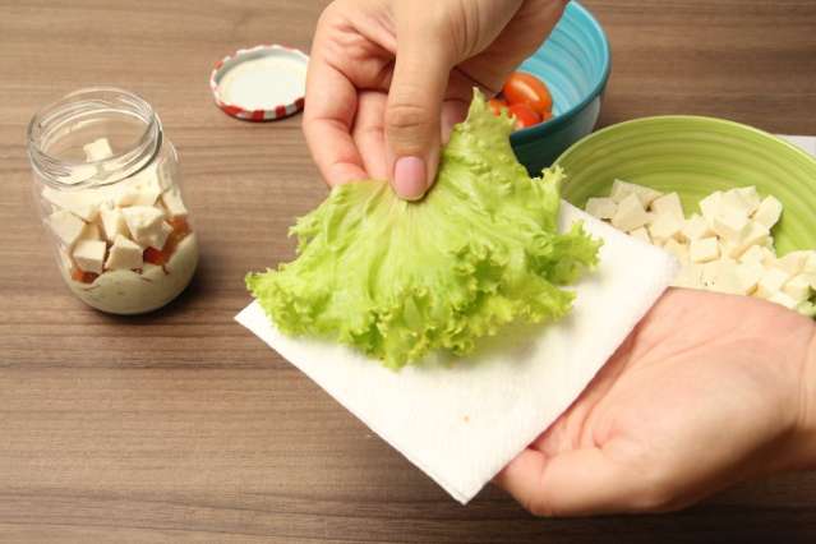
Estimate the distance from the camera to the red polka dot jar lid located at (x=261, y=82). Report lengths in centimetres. Close to 76.4 cm.
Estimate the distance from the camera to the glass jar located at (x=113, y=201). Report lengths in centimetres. Close to 60.9 cm.
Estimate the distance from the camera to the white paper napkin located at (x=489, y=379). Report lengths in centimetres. Close to 53.7 cm.
